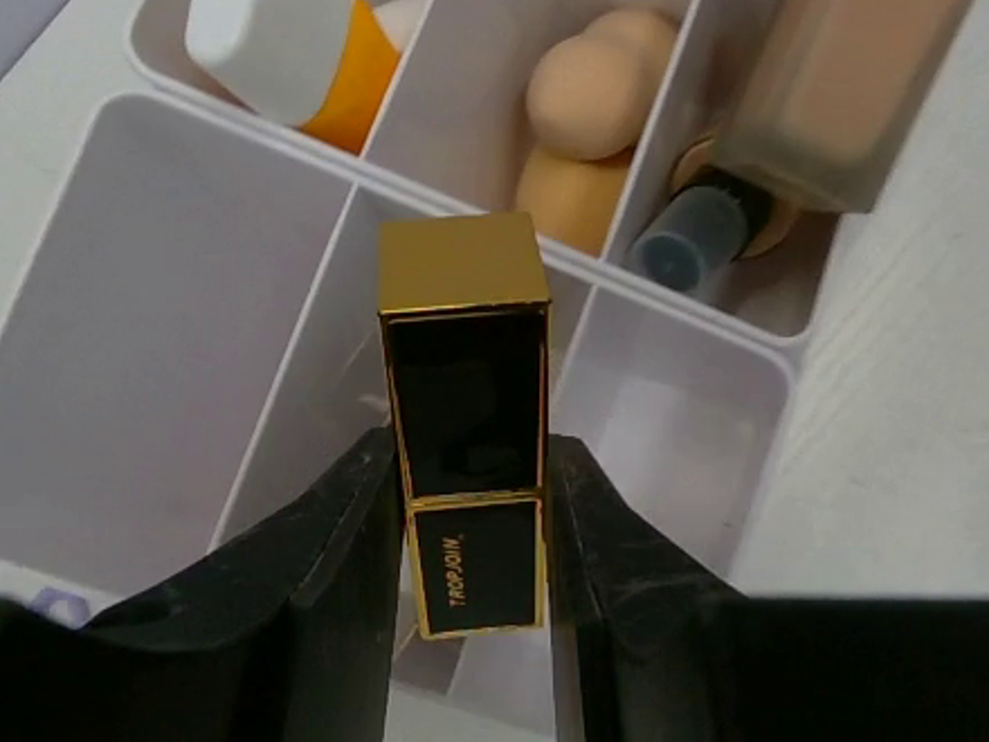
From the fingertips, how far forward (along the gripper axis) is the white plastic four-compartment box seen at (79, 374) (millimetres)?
about 32 mm

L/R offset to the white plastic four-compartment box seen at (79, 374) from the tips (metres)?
left: 0.085 m

